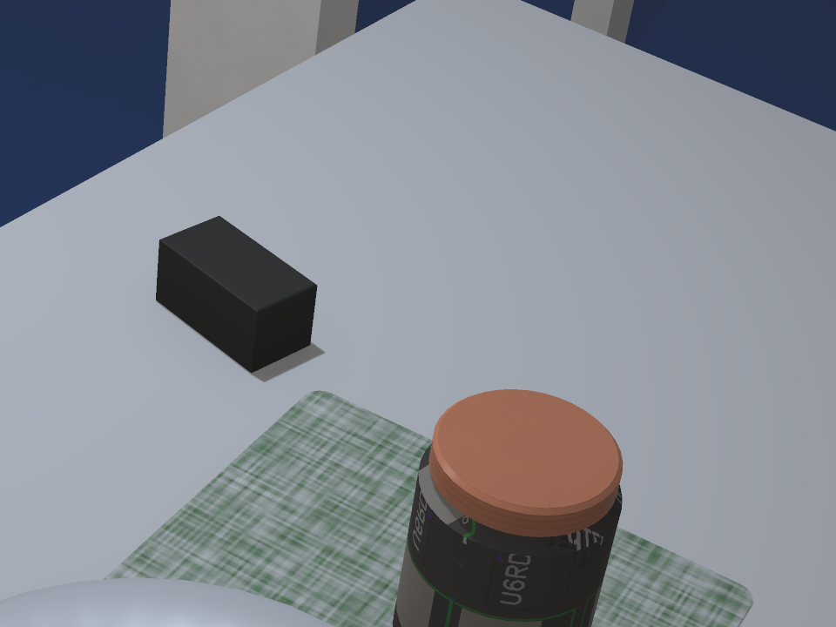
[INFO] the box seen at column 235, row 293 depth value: 91.7 cm.
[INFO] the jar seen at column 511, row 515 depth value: 70.8 cm.
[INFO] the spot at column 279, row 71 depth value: 202.6 cm.
